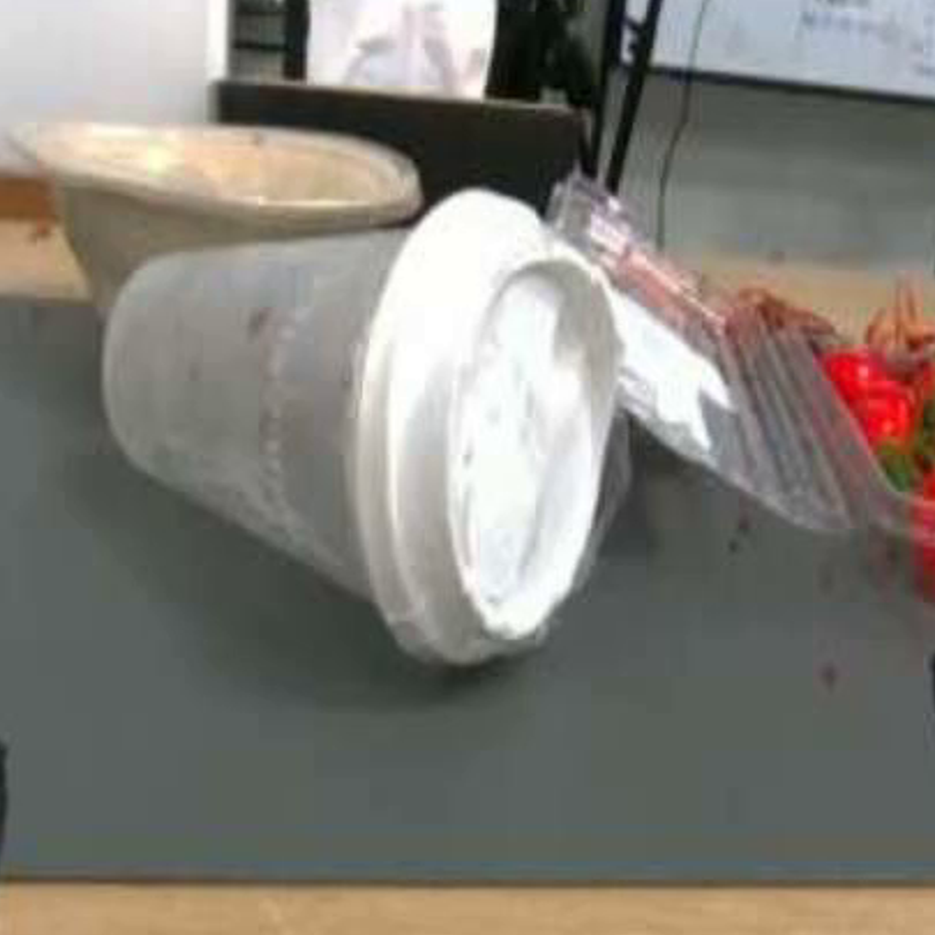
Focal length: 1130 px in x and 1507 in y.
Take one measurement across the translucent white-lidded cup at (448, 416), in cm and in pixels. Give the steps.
True span ≈ 12.9 cm
Edges: (204, 251), (594, 516)
Apparent span = √((594 - 204)² + (516 - 251)²) = 472 px
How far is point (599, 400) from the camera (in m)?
0.29
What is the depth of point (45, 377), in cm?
47.7
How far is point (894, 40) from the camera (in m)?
2.62
